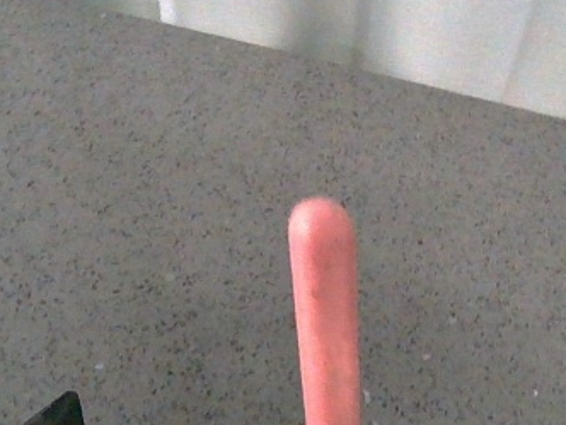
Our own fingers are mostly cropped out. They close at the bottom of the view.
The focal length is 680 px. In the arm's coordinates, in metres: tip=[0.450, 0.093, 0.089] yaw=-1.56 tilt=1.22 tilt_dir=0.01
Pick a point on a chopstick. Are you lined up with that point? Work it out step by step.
Chopstick: pixel (324, 405)
Spot straight below the gripper: (347, 412)
Offset right in the image ≈ -0.004 m
Offset up in the image ≈ -0.004 m
Image right, in the arm's axes = (cos(yaw), sin(yaw)) = (cos(-1.56), sin(-1.56)) = (0.011, -1.000)
Image up, in the arm's axes = (-sin(yaw), cos(yaw)) = (1.000, 0.011)
Move = offset right × image right + offset up × image up = -0.004 × (0.011, -1.000) + (-0.004) × (1.000, 0.011) = (-0.004, 0.004) m
Goal = tip + move = (0.450, 0.093) + (-0.004, 0.004) = (0.446, 0.097) m
Length of the move = √((-0.004)² + 0.004²) = 0.006 m
Lined up (within 0.02 m)? 0.006 < 0.02, so yes
